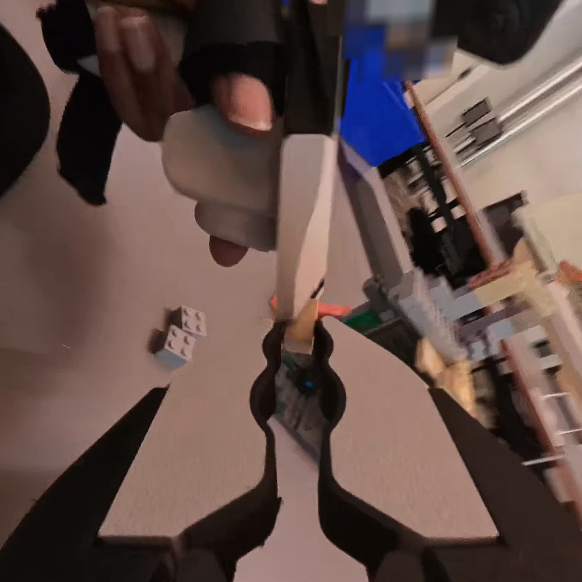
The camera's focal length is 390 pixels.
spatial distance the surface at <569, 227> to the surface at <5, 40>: 484 mm
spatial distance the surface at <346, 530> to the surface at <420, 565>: 14 mm
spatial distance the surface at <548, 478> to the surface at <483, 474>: 1872 mm
